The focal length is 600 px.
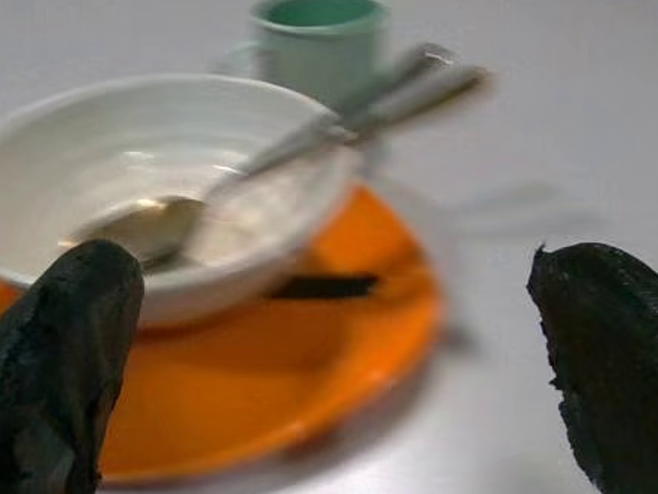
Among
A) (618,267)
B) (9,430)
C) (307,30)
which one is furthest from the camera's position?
(307,30)

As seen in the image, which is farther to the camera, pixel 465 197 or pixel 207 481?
pixel 465 197

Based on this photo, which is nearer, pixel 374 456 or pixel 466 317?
pixel 374 456

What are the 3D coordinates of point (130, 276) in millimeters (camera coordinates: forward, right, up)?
(95, -32, -5)

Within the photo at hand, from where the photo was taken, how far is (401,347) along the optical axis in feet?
0.736

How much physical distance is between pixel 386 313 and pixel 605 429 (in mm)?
160

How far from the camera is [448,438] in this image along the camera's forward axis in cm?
21.4

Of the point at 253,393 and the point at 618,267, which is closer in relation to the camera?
the point at 618,267

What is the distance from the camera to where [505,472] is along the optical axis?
0.205m

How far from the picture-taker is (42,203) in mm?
256

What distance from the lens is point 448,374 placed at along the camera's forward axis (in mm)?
234

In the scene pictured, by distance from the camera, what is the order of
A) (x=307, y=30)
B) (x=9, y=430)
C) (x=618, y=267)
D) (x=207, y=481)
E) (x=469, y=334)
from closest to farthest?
(x=9, y=430)
(x=618, y=267)
(x=207, y=481)
(x=469, y=334)
(x=307, y=30)

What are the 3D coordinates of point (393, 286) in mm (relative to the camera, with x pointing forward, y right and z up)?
(255, 26, -16)

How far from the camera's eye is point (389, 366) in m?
0.218

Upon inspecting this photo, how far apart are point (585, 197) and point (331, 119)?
0.157 metres

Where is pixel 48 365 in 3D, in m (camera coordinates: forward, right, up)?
(0.068, -0.032, -0.013)

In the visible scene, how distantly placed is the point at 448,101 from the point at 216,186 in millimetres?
101

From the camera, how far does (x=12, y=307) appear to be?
0.240ft

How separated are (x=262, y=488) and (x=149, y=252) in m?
0.099

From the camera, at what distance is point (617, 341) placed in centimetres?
7.9

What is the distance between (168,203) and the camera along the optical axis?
258mm
